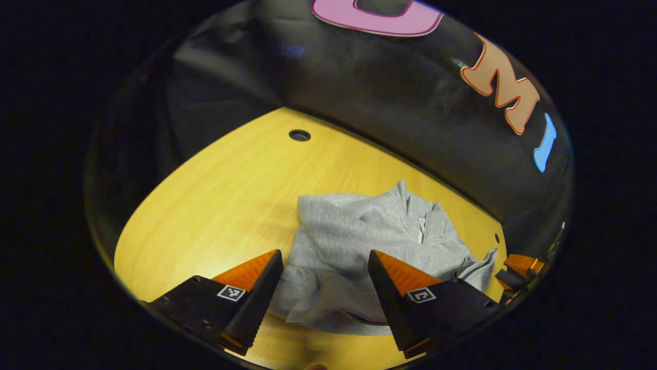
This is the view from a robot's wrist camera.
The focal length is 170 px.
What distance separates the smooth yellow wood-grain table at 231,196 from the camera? Looks like 0.218 m.
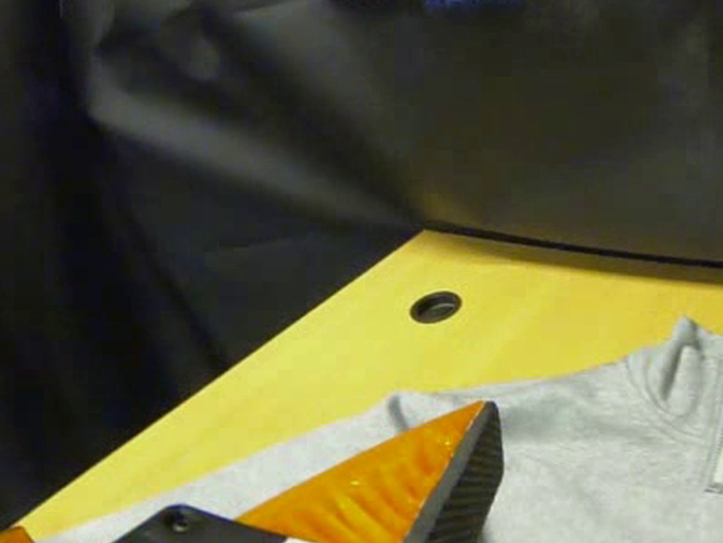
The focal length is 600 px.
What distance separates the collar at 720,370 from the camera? Looks like 0.350 m.
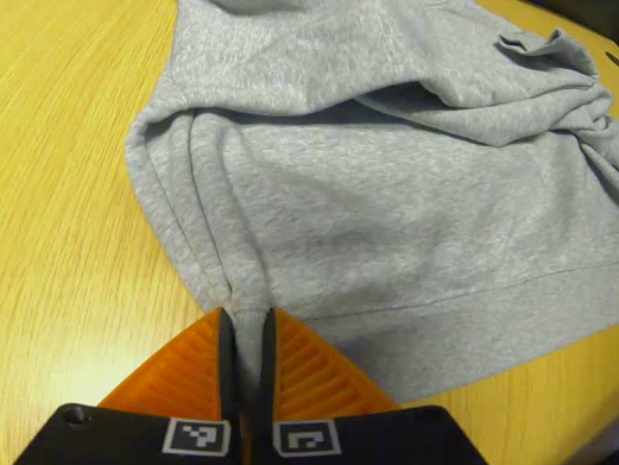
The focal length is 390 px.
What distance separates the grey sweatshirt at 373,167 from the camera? Looks like 0.195 m.
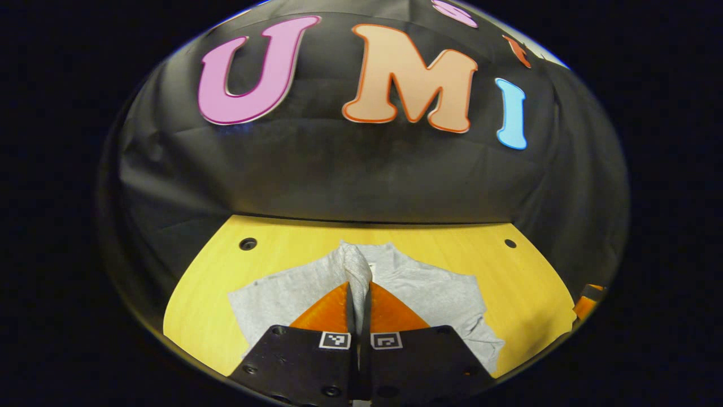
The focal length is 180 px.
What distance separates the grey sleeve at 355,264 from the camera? Looks like 0.142 m.
